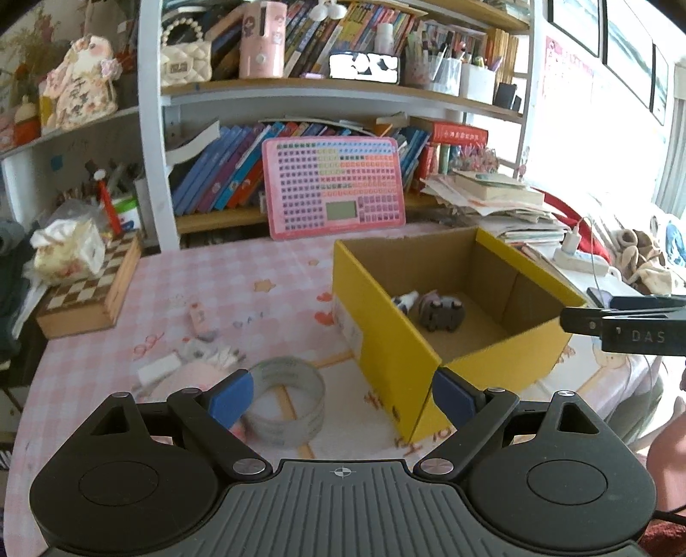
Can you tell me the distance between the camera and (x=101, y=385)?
0.985 feet

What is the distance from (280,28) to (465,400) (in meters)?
0.637

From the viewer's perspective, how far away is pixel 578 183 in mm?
1333

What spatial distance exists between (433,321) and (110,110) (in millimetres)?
661

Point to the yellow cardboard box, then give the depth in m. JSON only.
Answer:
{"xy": [395, 343], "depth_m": 0.276}

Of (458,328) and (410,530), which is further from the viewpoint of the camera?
(458,328)

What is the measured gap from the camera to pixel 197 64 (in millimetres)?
423

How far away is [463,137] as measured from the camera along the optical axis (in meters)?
0.802

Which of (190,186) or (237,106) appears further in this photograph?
(237,106)

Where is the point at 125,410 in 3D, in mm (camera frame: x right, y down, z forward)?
(-64, 33, 73)

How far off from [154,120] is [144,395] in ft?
1.524

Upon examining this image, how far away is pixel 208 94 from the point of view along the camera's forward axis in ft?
1.770

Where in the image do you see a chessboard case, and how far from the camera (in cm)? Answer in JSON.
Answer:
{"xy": [90, 296], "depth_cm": 36.6}

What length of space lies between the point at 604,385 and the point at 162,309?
66.7 centimetres

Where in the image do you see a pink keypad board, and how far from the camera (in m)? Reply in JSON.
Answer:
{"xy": [335, 189], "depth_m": 0.659}

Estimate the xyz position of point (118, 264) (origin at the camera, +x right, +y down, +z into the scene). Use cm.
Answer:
(-38.4, -5.4, 44.6)

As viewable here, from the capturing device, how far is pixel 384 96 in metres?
0.665

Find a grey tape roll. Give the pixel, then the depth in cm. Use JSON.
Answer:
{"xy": [285, 401], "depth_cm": 32.1}

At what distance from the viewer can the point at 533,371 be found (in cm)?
31.7

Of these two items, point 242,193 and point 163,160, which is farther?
point 242,193

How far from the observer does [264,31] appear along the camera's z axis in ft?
1.338
